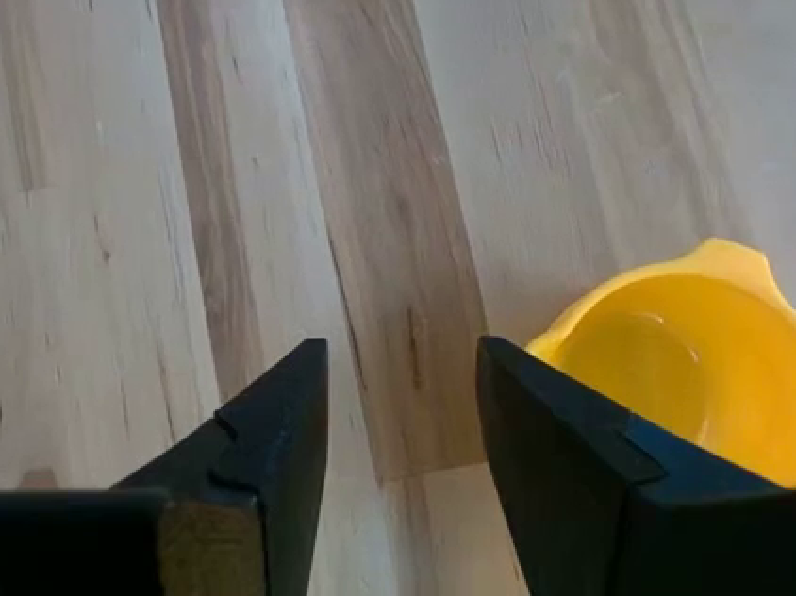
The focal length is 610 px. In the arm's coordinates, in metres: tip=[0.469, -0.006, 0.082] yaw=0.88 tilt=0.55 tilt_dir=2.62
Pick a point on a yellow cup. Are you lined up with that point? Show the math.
Yellow cup: at (698, 380)
Going straight down, the gripper lands at: (411, 365)
Gap right in the picture ≈ 0.087 m
Gap up in the picture ≈ -0.005 m
Picture right, in the arm's axes = (cos(yaw), sin(yaw)) = (cos(0.88), sin(0.88)) = (0.637, 0.771)
Picture up, in the arm's axes = (-sin(yaw), cos(yaw)) = (-0.771, 0.637)
Move = gap right × picture right + gap up × picture up = 0.087 × (0.637, 0.771) + (-0.005) × (-0.771, 0.637) = (0.059, 0.064) m
Goal = tip + move = (0.469, -0.006) + (0.059, 0.064) = (0.528, 0.058) m
Length of the move = √(0.059² + 0.064²) = 0.087 m
Lined up (within 0.02 m)? 0.087 ≥ 0.02, so no
